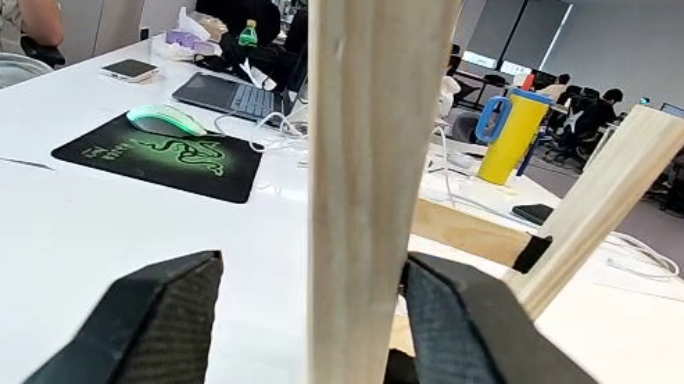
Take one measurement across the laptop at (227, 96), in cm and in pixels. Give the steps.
True size ≈ 25.9 cm
Edge pixels: (181, 87), (290, 110)
Size in pixels = sqrt((290 - 181)^2 + (110 - 87)^2) = 111 px
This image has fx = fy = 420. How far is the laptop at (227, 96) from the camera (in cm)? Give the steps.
Depth = focal length * true size / size in pixels = 420 * 25.9 / 111 = 98.0 cm
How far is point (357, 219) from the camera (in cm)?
8.5
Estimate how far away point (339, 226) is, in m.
0.085
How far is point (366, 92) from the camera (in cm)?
7.6
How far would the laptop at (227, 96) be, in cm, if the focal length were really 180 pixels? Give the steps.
Depth = focal length * true size / size in pixels = 180 * 25.9 / 111 = 42.0 cm
